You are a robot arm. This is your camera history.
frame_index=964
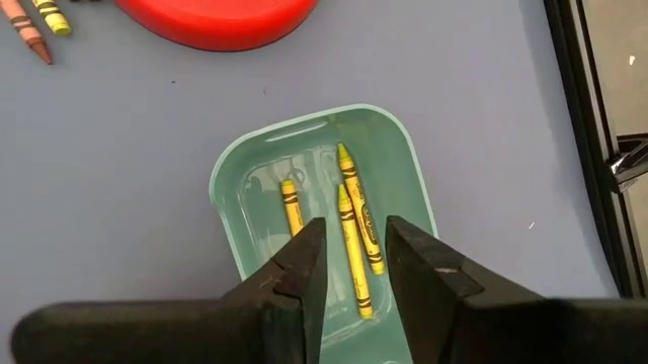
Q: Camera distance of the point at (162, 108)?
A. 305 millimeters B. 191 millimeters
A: B
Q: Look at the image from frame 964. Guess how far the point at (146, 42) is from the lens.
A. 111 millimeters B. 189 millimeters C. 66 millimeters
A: B
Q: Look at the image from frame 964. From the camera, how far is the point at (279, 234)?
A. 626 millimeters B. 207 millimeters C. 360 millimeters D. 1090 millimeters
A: B
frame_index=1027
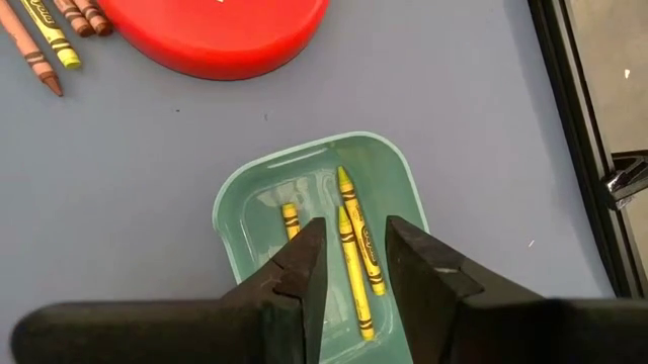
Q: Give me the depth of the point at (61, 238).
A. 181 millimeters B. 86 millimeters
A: A
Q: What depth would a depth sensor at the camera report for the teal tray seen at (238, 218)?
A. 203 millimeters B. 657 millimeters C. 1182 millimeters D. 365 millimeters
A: A
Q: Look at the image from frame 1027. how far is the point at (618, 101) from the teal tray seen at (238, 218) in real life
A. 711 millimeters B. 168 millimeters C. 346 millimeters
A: C
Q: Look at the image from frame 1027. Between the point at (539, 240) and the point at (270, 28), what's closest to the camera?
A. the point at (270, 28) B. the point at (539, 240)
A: A
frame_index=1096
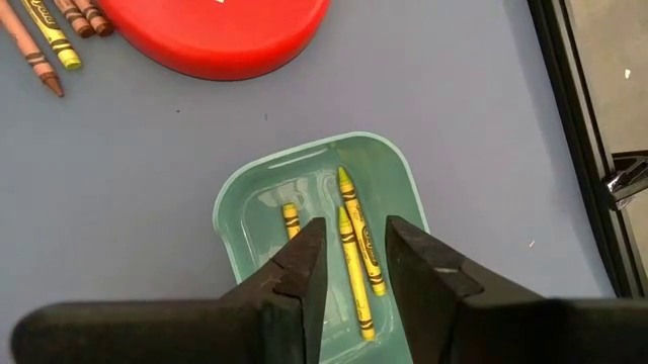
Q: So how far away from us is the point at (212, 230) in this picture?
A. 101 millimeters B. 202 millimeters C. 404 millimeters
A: B
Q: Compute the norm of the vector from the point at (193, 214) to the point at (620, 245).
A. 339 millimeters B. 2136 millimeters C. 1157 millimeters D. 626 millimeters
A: A
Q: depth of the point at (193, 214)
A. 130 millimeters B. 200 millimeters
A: B
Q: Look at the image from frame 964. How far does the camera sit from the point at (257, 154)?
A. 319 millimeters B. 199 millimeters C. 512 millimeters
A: B
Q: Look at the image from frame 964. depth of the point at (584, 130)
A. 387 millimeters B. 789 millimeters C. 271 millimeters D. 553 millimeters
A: C
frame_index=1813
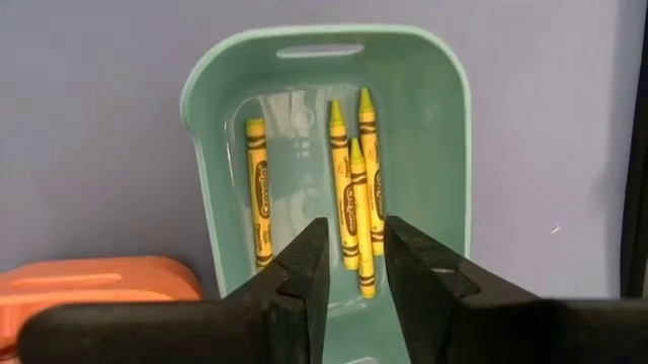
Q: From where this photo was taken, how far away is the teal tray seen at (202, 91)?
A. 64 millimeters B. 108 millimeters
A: B
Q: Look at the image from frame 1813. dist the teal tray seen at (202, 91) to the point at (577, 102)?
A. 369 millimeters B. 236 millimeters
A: B
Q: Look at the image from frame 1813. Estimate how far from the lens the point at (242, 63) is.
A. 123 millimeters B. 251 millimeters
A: A
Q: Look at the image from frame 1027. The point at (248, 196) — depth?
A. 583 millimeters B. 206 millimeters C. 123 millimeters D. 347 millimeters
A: B
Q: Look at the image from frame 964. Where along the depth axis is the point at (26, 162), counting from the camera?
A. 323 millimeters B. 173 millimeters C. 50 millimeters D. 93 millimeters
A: B
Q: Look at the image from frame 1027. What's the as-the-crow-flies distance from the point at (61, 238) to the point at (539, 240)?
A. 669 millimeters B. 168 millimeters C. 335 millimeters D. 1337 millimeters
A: C
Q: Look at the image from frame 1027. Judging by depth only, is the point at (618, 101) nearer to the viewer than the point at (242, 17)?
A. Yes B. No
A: B
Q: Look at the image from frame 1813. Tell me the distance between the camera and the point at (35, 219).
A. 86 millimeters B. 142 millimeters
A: B
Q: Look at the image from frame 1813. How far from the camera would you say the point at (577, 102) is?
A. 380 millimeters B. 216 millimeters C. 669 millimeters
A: B
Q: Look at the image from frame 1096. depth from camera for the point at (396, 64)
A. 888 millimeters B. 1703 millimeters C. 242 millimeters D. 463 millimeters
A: C
